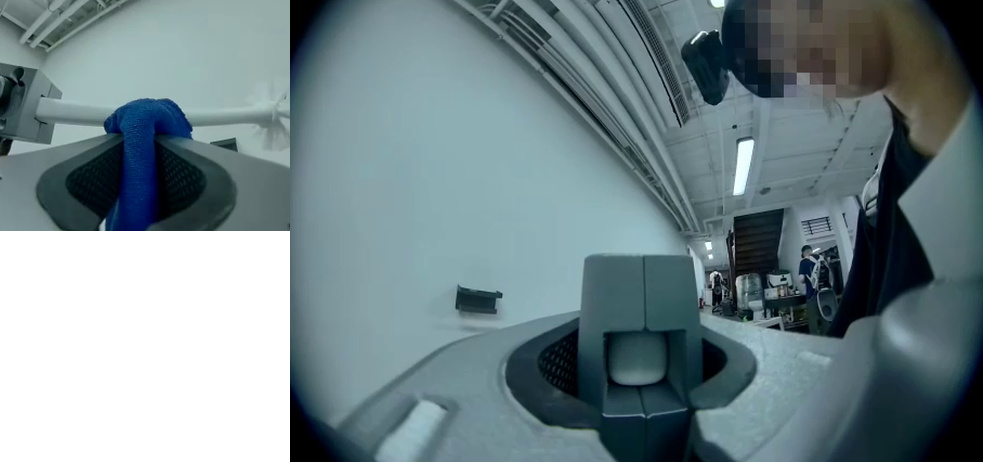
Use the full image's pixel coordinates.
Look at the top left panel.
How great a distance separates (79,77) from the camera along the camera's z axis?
1.43 meters

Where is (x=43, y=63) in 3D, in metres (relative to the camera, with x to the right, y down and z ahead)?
(-1.690, -0.753, 2.076)

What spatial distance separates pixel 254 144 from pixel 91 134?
1.08m

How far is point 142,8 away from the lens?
1143mm

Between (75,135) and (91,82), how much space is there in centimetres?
48.9

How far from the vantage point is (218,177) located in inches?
2.63

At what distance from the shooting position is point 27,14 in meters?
1.52

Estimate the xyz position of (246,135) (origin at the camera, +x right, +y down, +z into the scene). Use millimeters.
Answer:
(475, 121, 666)

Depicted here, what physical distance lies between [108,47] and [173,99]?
858 millimetres

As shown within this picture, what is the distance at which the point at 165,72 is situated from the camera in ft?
3.07

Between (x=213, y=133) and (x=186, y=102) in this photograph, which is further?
(x=186, y=102)

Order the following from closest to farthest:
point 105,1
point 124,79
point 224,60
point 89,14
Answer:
point 224,60, point 124,79, point 105,1, point 89,14

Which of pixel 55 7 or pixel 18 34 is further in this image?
pixel 18 34

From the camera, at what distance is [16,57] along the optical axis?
5.474 feet

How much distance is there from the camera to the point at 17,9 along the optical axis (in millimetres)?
1403

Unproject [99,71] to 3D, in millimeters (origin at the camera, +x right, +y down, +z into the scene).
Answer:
(-423, -388, 1283)

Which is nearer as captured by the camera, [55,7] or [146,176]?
[146,176]

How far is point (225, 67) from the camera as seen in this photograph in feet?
2.43

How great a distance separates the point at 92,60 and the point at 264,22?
145.9 cm

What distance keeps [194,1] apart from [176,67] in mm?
577

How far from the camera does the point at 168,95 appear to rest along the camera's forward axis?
2.968 ft

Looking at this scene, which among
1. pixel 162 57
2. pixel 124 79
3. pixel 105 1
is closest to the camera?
pixel 162 57

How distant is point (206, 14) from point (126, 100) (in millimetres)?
843
